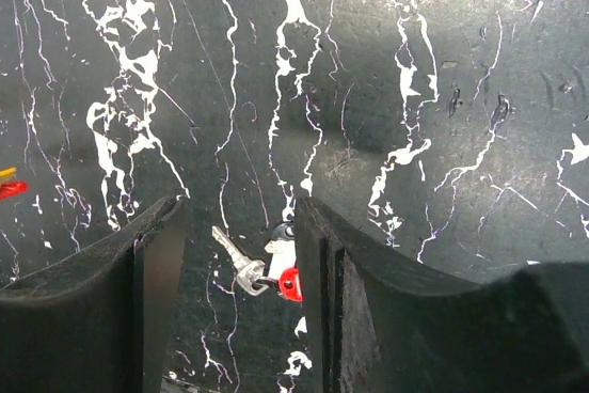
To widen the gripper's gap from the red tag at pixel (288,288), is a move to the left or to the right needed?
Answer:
left
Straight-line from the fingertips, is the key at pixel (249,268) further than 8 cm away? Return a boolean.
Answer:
True
